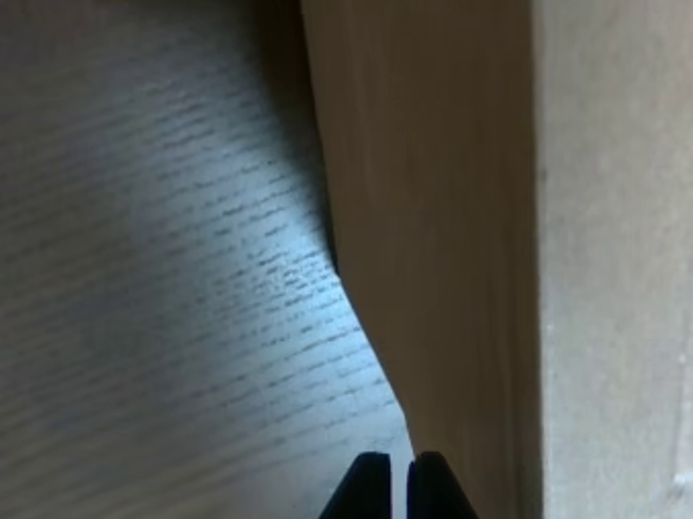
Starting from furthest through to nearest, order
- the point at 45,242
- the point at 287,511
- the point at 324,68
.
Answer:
the point at 287,511
the point at 45,242
the point at 324,68

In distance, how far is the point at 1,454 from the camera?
18.8cm

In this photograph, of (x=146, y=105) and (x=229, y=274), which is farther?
(x=229, y=274)

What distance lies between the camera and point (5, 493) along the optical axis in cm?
19.4

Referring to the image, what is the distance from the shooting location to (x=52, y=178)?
15.6 cm

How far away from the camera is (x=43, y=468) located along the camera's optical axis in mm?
194

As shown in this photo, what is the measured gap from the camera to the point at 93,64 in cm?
14.7

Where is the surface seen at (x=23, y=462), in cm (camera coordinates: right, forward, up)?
(-8.9, 19.1, -5.6)

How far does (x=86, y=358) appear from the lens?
0.181m

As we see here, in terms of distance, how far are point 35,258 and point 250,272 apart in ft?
0.170

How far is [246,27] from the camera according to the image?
15.2 centimetres

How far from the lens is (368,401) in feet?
0.708

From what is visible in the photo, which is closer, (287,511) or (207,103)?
(207,103)

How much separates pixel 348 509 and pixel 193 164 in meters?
0.109

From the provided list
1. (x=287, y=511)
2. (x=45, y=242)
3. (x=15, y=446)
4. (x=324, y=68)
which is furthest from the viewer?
(x=287, y=511)

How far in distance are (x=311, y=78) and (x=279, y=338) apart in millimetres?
75

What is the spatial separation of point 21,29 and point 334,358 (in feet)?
0.388

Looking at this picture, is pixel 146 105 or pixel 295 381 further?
pixel 295 381

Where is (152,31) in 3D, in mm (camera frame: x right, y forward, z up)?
(-42, 147, 50)

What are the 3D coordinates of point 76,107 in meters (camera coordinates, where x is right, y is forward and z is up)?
(-0.059, 0.150, 0.034)

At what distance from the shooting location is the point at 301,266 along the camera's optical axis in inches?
7.31

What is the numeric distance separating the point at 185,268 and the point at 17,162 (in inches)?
1.81
